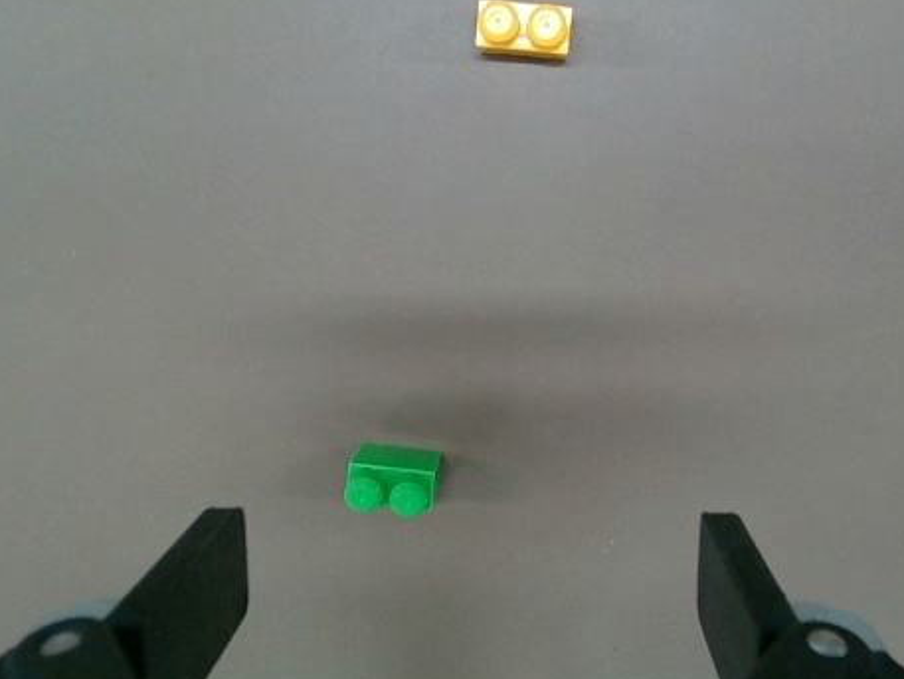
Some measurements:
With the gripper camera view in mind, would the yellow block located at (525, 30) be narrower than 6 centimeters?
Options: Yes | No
Yes
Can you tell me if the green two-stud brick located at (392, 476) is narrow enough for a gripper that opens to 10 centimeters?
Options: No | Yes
Yes
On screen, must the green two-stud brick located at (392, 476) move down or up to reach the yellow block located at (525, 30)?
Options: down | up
up
